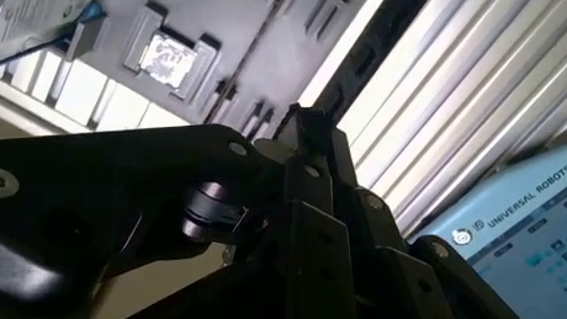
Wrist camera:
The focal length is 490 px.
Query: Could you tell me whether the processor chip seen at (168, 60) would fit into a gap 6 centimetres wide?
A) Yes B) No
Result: A) Yes
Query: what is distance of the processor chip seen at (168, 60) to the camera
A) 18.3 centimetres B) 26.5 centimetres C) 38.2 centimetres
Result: C) 38.2 centimetres
